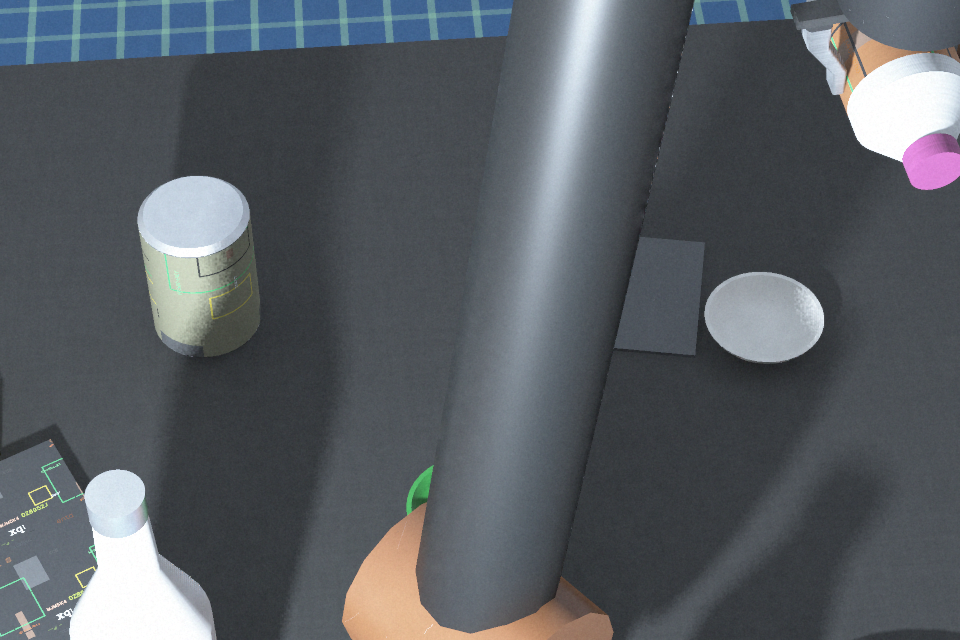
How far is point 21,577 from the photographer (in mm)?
1491

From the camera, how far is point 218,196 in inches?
62.03

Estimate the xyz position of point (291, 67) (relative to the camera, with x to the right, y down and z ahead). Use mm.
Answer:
(-144, -193, 1817)

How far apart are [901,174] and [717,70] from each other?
169 mm

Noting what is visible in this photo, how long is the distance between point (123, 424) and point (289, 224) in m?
0.21

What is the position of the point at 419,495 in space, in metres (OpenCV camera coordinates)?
(-0.037, 0.108, 1.462)

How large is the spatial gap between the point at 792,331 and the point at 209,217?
407mm

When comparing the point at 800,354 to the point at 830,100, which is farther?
the point at 830,100

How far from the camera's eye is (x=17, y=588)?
4.874ft

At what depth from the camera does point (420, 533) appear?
125.9cm

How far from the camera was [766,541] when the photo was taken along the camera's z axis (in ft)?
5.00

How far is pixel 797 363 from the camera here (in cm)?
162.2

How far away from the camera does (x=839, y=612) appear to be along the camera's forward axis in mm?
1489

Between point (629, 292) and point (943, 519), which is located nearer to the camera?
point (943, 519)

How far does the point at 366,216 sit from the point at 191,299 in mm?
186

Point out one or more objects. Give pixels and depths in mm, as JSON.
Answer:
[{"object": "bowl", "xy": [764, 317], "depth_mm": 1644}]

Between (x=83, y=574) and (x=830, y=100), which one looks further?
(x=830, y=100)

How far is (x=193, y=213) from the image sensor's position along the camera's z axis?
5.136 ft
